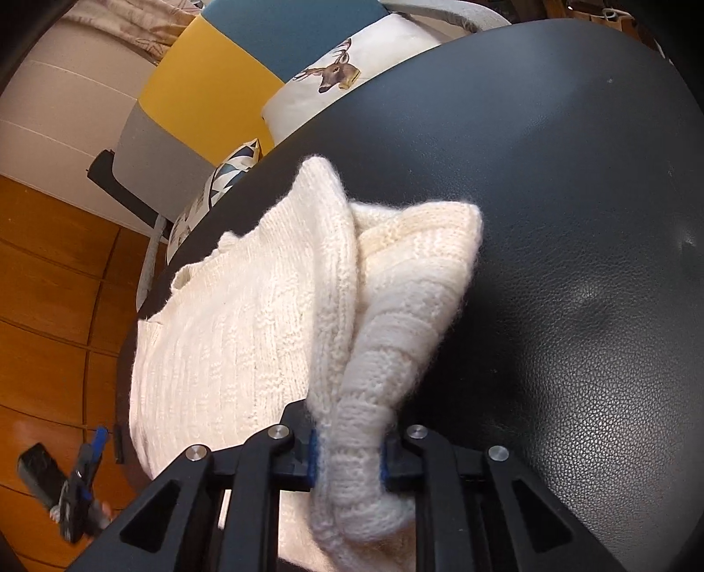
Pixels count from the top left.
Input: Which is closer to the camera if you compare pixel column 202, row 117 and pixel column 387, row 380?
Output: pixel column 387, row 380
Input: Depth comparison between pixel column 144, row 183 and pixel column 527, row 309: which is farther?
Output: pixel column 144, row 183
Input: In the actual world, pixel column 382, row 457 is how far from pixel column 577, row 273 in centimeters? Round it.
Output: 11
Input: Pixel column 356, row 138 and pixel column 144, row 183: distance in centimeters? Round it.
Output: 107
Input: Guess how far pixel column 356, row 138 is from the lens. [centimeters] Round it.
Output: 21
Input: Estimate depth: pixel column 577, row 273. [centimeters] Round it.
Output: 9
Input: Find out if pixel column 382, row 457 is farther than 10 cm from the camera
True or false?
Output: false
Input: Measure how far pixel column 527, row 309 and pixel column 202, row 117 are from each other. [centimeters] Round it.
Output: 96
